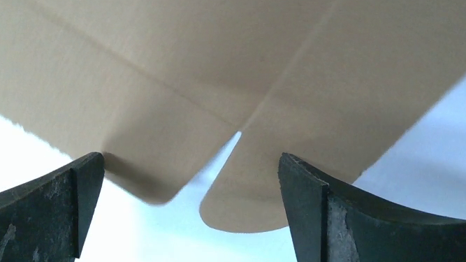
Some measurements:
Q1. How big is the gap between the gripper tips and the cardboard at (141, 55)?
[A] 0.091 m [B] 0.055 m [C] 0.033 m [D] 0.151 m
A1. [B] 0.055 m

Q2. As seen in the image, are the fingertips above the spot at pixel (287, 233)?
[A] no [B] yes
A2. [B] yes

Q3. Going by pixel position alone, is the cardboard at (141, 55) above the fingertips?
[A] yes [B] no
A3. [A] yes

